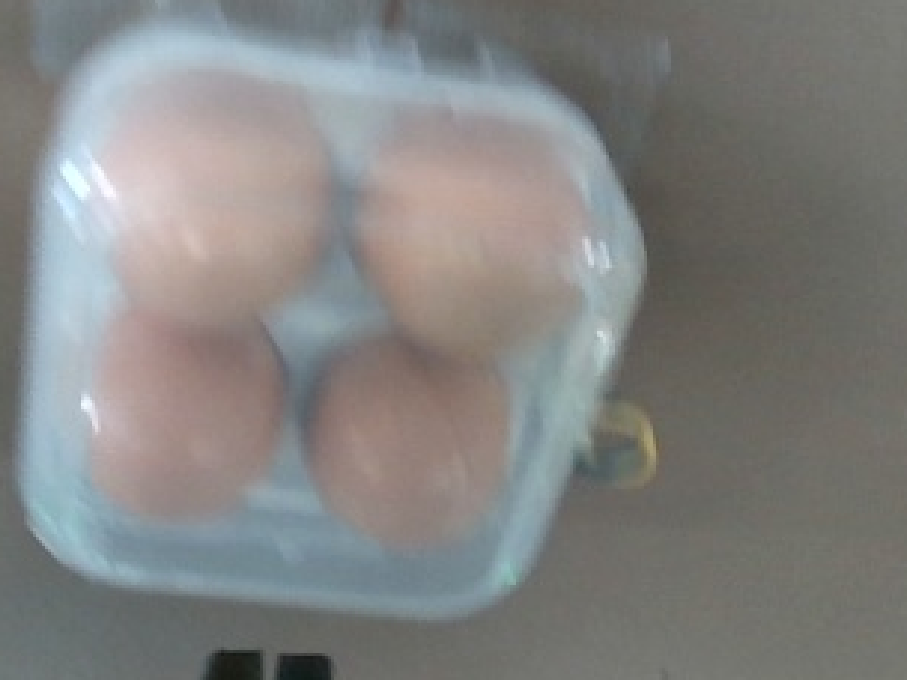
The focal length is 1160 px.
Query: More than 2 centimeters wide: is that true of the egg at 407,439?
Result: Yes.
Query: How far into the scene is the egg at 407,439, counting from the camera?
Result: 216 millimeters.
